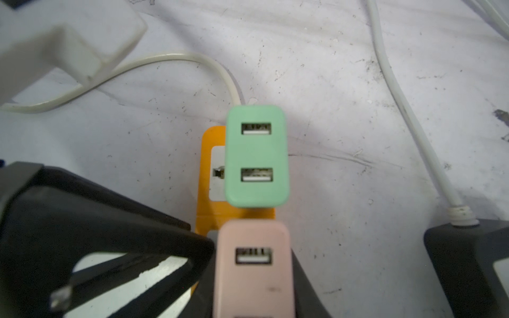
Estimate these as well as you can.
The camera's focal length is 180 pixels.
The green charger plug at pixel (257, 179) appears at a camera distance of 6.9 centimeters.
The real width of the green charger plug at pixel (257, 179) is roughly 2.5 centimeters.
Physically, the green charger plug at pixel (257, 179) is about 3.9 centimeters in length.
